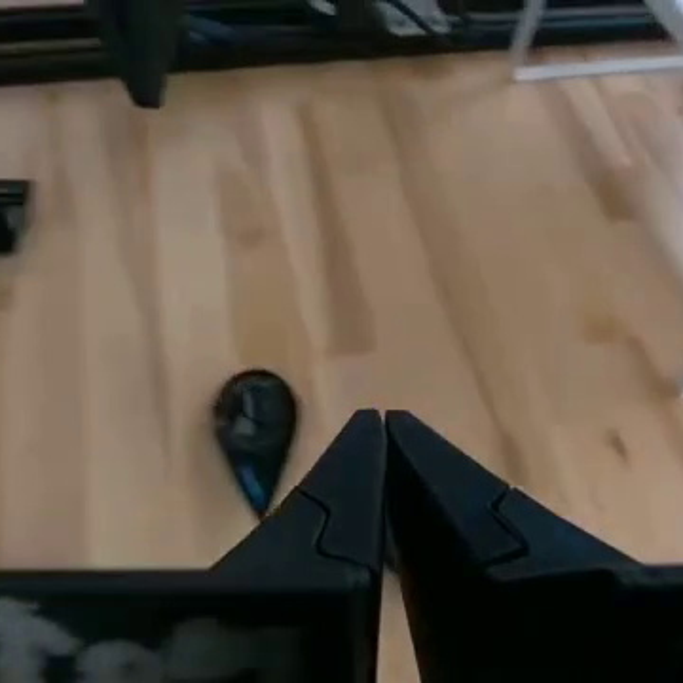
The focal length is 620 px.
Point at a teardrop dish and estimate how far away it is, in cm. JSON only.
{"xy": [253, 422], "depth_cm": 34.8}
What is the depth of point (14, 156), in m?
0.448
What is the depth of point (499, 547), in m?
0.061
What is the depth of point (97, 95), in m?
0.486
